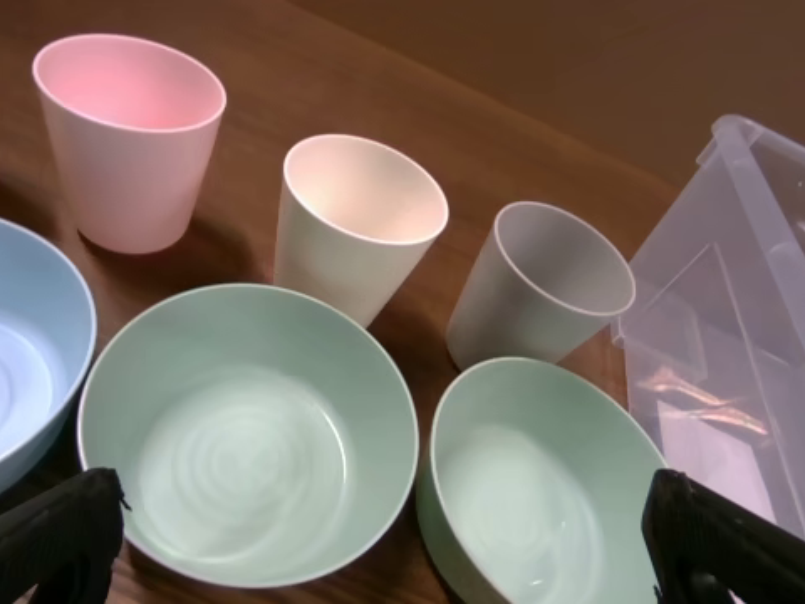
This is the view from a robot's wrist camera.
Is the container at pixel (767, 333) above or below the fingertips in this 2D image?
In the 2D image, the container at pixel (767, 333) is above the fingertips.
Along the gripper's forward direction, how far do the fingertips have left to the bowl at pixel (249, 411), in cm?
Around 12.6 centimetres to go.
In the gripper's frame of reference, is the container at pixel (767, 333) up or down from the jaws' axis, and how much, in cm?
Move the gripper 4.3 centimetres down.
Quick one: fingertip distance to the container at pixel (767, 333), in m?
I'd put it at 0.217 metres.
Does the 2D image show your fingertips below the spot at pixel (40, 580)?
No.
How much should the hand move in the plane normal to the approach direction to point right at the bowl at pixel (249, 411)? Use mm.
It's 61 millimetres left and 78 millimetres down.
